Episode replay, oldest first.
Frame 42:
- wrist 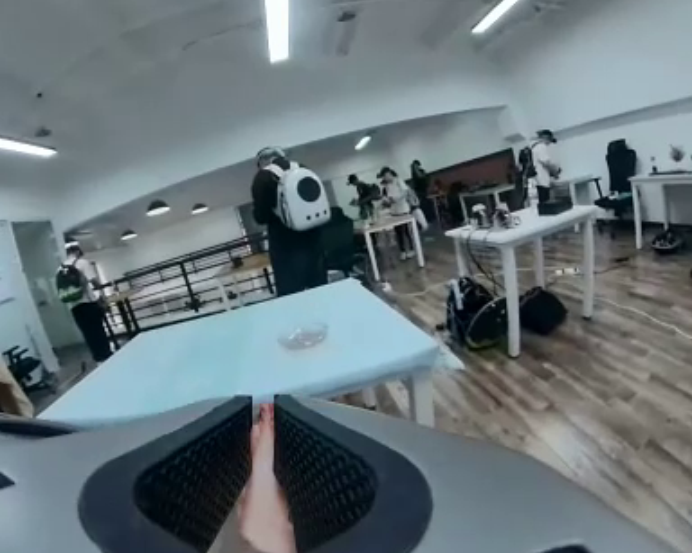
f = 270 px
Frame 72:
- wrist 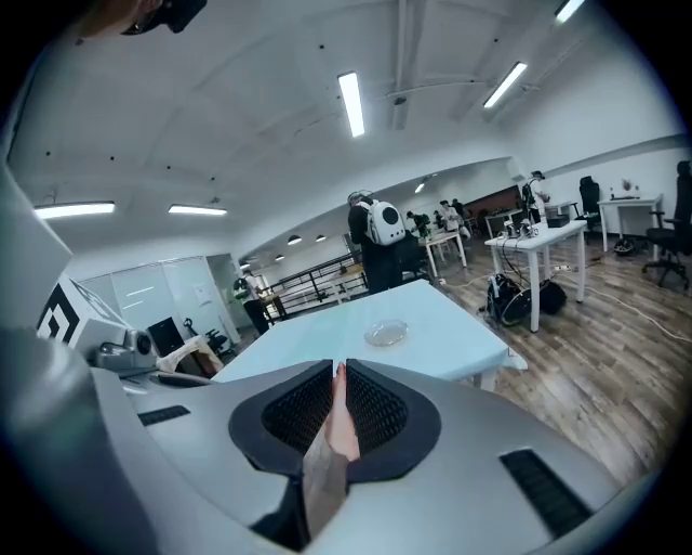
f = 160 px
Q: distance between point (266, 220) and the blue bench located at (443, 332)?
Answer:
402 cm.
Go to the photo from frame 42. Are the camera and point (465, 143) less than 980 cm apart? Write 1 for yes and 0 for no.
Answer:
1
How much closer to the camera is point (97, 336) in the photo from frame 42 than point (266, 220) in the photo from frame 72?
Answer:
122 cm.
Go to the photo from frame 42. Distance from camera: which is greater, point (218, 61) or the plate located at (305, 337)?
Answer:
Point (218, 61).
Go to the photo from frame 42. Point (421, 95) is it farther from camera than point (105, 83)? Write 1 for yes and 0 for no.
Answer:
1
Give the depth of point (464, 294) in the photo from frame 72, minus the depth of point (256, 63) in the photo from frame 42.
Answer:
-92 cm.
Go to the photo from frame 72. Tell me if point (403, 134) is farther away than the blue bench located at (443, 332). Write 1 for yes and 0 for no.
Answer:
1
